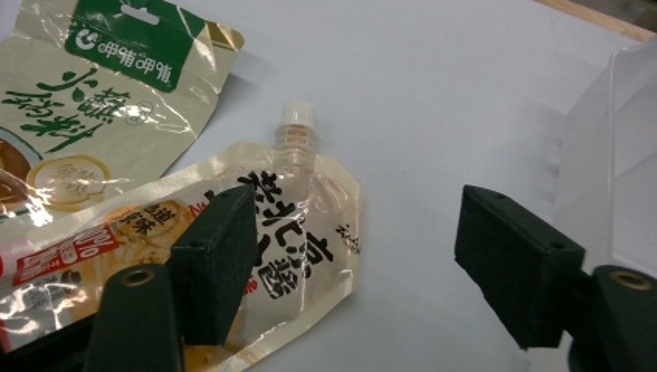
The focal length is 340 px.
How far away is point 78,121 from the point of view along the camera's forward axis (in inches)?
6.63

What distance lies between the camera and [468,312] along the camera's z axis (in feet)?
0.494

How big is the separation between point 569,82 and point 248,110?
0.814ft

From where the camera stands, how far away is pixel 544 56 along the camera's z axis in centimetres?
27.8

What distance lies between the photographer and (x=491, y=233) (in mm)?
83

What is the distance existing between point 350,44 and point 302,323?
7.80 inches

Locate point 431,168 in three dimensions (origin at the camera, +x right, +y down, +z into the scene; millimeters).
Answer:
(60, -11, 194)

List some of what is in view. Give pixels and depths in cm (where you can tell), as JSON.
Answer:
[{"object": "spouted pouch", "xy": [302, 225], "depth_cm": 16.2}, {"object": "clear tray", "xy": [612, 155]}]

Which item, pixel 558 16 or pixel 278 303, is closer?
pixel 278 303

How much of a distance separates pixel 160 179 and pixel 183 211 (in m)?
0.024

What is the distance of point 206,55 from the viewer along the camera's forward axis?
18.9 cm

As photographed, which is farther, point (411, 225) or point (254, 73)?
point (254, 73)

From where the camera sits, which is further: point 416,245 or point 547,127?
point 547,127

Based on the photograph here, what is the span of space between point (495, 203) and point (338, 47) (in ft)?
0.634

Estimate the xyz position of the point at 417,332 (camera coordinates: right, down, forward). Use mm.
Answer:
(39, 62, 142)

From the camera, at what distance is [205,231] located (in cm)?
7.3

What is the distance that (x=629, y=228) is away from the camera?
19.1 cm

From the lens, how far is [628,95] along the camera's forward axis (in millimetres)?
200
